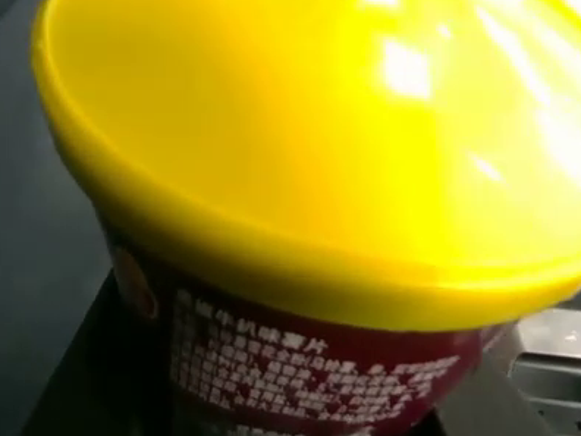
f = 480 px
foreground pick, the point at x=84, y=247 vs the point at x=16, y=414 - The point at x=16, y=414.
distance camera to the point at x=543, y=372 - 438 mm.
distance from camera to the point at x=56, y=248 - 257 mm.
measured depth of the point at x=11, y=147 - 299 mm.
